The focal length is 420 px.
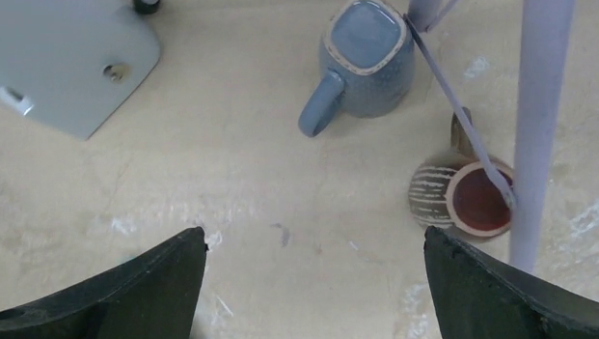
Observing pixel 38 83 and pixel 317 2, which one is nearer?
pixel 38 83

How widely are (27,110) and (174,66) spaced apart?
0.11m

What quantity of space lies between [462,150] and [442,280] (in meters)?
0.15

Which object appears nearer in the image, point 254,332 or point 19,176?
point 254,332

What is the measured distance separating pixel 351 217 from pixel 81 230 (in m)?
0.23

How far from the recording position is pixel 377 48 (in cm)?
23.4

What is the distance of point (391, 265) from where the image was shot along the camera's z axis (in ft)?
1.02

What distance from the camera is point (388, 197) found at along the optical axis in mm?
314

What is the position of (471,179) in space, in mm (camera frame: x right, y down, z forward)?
(93, 5, 223)

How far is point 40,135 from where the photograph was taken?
1.210ft

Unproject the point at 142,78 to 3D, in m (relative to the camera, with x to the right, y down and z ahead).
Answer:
(-0.127, -0.073, 0.347)

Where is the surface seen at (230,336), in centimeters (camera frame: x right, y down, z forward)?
(-5.5, 13.4, 33.2)

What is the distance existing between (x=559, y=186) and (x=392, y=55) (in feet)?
0.55

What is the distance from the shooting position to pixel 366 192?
0.32 m

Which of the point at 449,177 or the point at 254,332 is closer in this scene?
the point at 449,177

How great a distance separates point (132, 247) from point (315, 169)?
166 millimetres

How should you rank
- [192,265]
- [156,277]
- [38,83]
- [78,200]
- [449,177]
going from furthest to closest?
[78,200]
[38,83]
[449,177]
[192,265]
[156,277]

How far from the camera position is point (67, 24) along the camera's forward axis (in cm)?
27.2

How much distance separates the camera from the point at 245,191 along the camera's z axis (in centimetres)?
33.4

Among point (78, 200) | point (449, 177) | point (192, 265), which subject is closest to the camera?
point (192, 265)

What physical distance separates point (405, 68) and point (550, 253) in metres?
0.17

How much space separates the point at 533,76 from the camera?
0.13m

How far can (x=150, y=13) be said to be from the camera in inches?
13.76
